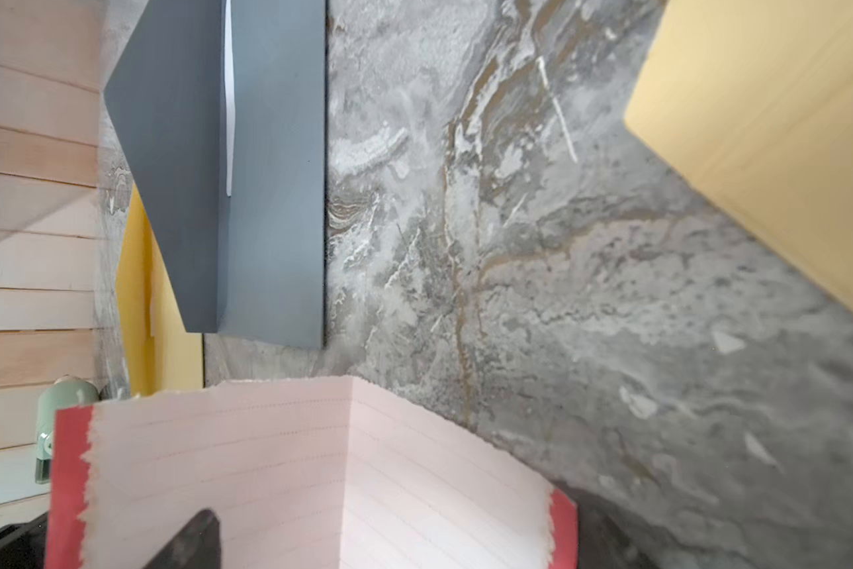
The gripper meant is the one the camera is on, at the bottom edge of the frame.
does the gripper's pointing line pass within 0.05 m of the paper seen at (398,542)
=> Yep
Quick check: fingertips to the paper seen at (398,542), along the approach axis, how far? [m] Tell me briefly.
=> 0.014 m from the fingertips.
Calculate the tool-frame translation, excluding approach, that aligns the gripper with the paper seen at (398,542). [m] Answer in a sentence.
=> Shift 0.002 m left and 0.023 m down.
